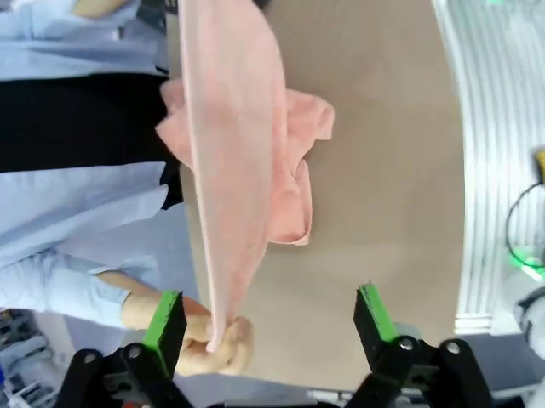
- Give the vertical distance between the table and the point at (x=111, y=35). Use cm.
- 18.6 centimeters.
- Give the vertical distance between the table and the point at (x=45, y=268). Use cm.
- 34.1 centimeters.
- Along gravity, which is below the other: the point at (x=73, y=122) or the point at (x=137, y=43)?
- The point at (x=137, y=43).
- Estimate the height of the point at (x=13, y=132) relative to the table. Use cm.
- 36.8 centimeters.
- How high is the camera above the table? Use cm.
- 57.2 centimeters.
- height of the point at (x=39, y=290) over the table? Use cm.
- 36.4 centimeters.
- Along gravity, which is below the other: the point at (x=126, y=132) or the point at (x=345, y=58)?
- The point at (x=345, y=58).
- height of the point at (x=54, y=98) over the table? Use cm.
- 28.8 centimeters.
